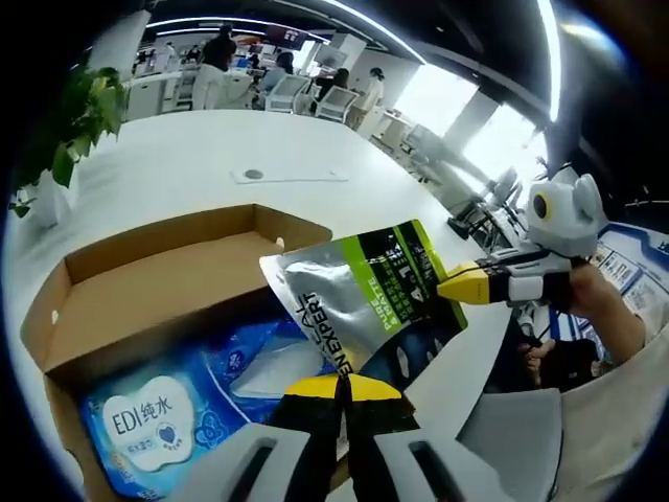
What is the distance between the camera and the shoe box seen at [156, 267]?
I'd estimate 178 mm.
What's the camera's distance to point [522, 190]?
Close to 1332 mm.
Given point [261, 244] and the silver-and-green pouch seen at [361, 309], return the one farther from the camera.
I'd go with point [261, 244].
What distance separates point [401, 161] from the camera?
The depth is 3616 mm.
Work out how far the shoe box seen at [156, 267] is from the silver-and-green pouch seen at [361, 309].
225 mm or so.
